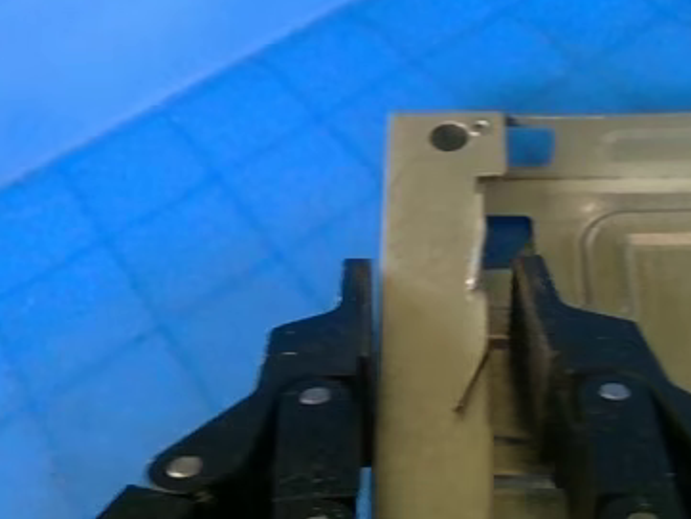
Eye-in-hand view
Is the spot at (448, 309) more than 300 mm from where the picture was taken? Return JSON. -> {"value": false}
Give me the range from the camera to the spot at (20, 87). (Unit: millimetres) Return JSON. -> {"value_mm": 238}
Find which of the spot at (265, 292) and the spot at (473, 318) lies farther from the camera. Return JSON. -> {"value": "spot at (265, 292)"}
